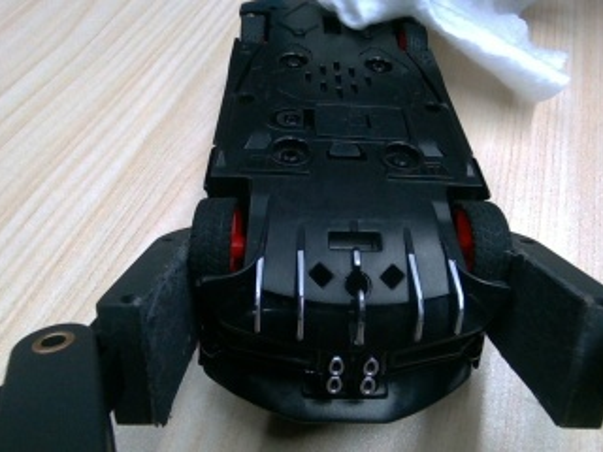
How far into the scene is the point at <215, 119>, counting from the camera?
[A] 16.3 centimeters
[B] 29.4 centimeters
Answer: [A] 16.3 centimeters
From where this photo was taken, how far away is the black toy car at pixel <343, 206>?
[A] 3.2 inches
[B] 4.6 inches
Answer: [A] 3.2 inches
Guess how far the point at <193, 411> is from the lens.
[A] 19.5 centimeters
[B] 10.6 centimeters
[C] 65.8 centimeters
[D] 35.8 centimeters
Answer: [B] 10.6 centimeters
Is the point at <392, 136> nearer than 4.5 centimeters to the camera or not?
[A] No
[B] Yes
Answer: [A] No
